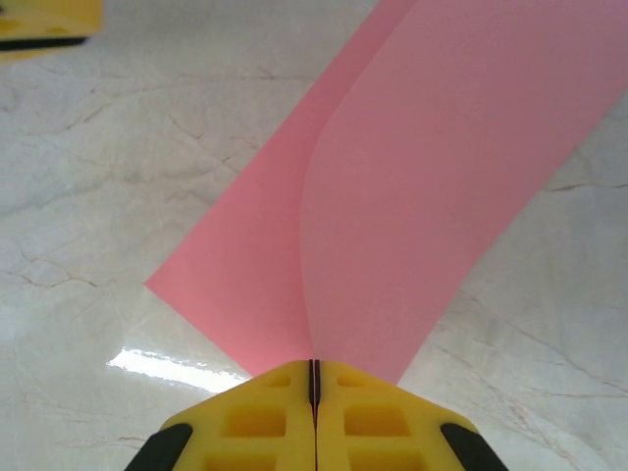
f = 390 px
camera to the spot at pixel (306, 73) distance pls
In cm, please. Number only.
15.6
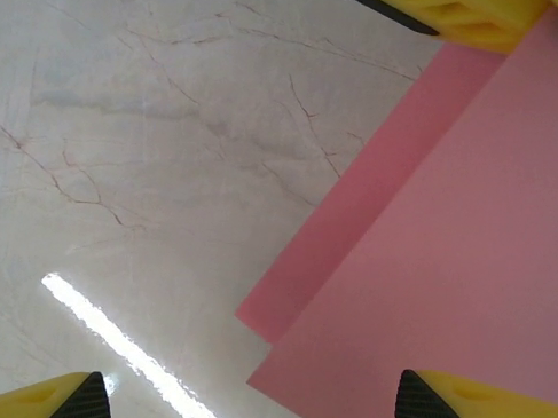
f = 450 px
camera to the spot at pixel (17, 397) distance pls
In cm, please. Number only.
7.3
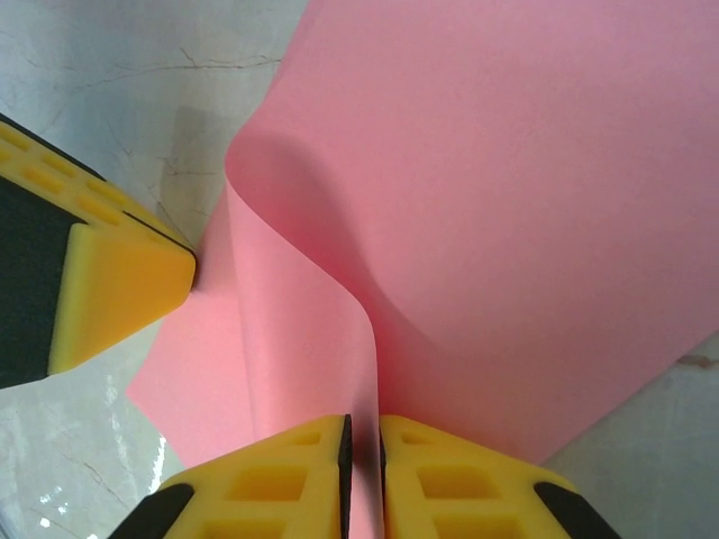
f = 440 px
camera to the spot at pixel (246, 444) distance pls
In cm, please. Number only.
12.4
